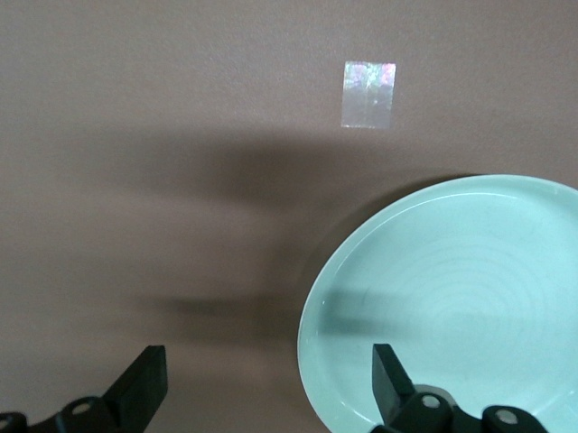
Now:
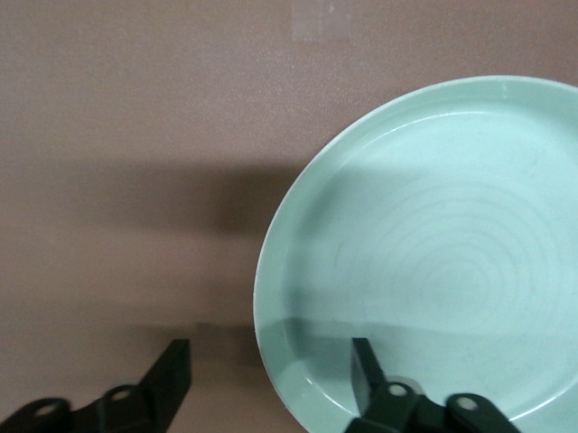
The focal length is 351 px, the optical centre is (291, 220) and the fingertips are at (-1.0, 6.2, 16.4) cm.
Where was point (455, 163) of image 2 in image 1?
[467, 230]
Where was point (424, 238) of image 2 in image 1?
[437, 286]
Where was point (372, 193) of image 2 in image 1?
[400, 249]
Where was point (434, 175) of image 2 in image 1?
[450, 238]
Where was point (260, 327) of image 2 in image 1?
[301, 335]
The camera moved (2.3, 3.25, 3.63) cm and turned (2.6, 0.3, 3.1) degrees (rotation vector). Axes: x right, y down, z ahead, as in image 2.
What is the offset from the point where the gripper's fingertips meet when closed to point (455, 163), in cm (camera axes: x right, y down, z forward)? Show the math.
Match in image 1: (467, 230)
Lens distortion: small
Without the rotation = (467, 230) rotated by (-2.6, -0.3, -3.1) degrees = (466, 236)
Disparity in y = 236 - 163 = 73 px
Pixels from centre = 236 - 220 = 16 px
Depth = (focal length · move down - pixels from centre · move ahead) / disparity = (351 · 3.25 - 16 · 3.63) / 73 = (1140.75 - 58.08) / 73 = 1082.67 / 73 = 14.8 cm
Right of the camera = (x - centre x) · depth / focal length = (455 - 291) · 14.8 / 351 = 6.9 cm
Down from the camera = (y - centre y) · depth / focal length = (163 - 220) · 14.8 / 351 = -2.4 cm
From the fingertips = (right, down, depth) - fingertips = (6.9, -2.4, 14.8) - (-1.0, 6.2, 16.4) = (7.9, -8.6, -1.6) cm
If I closed now, would that point be between the fingertips? no
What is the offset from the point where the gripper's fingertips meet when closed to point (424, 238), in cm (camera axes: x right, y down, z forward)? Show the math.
Match in image 1: (437, 286)
Lens distortion: small
Without the rotation = (437, 286) rotated by (-2.6, -0.3, -3.1) degrees = (440, 294)
Disparity in y = 294 - 238 = 56 px
Pixels from centre = 294 - 220 = 74 px
Depth = (focal length · move down - pixels from centre · move ahead) / disparity = (351 · 3.25 - 74 · 3.63) / 56 = (1140.75 - 268.62) / 56 = 872.13 / 56 = 15.6 cm
Right of the camera = (x - centre x) · depth / focal length = (424 - 291) · 15.6 / 351 = 5.9 cm
Down from the camera = (y - centre y) · depth / focal length = (238 - 220) · 15.6 / 351 = 0.8 cm
From the fingertips = (right, down, depth) - fingertips = (5.9, 0.8, 15.6) - (-1.0, 6.2, 16.4) = (6.9, -5.4, -0.8) cm
If I closed now, would that point be between the fingertips? no
